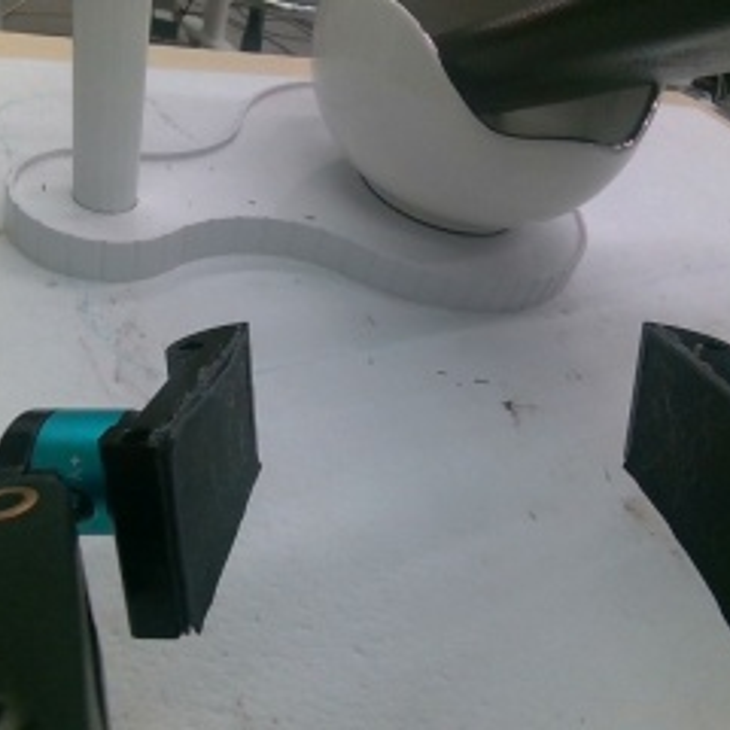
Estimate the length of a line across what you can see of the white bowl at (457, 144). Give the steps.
Physical span ≈ 11.1 cm
Opposite edges: (313, 53), (567, 209)
Span in pixels = sqrt((567 - 313)^2 + (209 - 53)^2) = 298 px
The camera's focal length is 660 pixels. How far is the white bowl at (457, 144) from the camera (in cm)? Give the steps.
Depth = focal length * physical span / span in pixels = 660 * 11.1 / 298 = 24.6 cm
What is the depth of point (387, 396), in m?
0.214
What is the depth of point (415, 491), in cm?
19.0
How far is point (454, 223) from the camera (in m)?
0.263
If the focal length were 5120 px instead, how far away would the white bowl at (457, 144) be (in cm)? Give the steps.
Depth = focal length * physical span / span in pixels = 5120 * 11.1 / 298 = 190.7 cm
